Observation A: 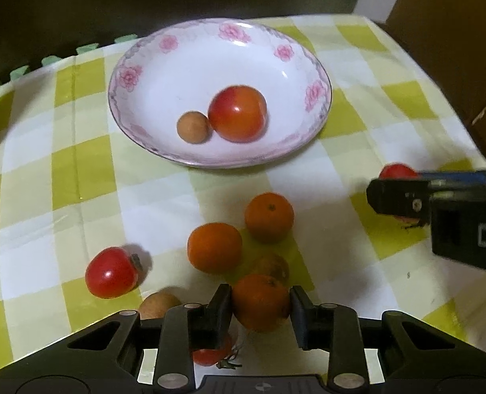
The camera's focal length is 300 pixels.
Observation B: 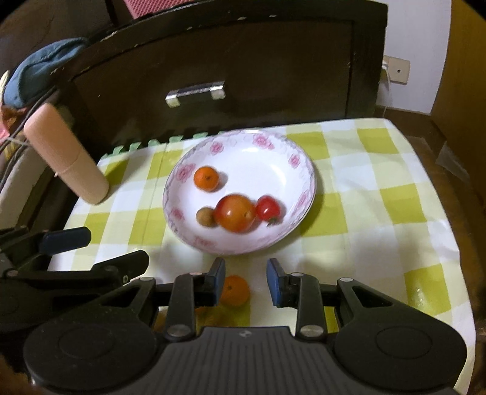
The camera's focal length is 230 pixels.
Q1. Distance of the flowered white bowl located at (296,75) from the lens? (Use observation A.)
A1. Estimated at 265mm.

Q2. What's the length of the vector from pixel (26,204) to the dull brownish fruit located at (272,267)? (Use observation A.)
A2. Around 199mm.

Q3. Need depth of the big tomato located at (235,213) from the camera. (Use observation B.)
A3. 233mm, roughly.

